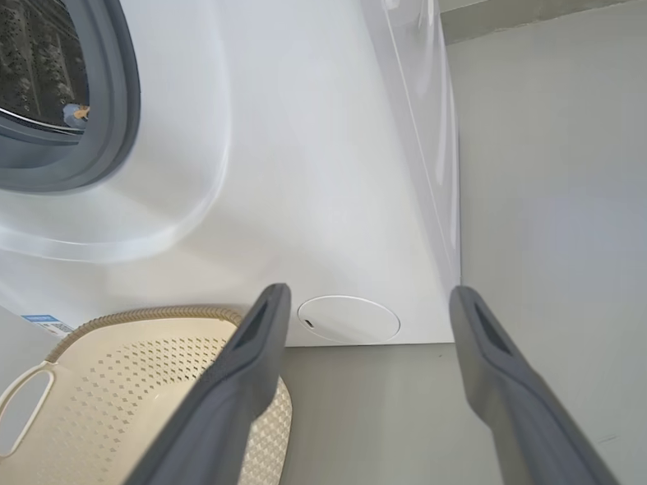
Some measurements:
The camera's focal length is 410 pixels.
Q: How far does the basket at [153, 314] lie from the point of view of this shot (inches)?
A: 18.4 in
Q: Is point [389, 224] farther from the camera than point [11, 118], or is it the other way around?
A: Point [11, 118]
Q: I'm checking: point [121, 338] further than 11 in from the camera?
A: Yes
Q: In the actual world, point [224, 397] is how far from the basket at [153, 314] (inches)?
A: 17.3 in
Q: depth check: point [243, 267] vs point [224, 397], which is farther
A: Point [243, 267]
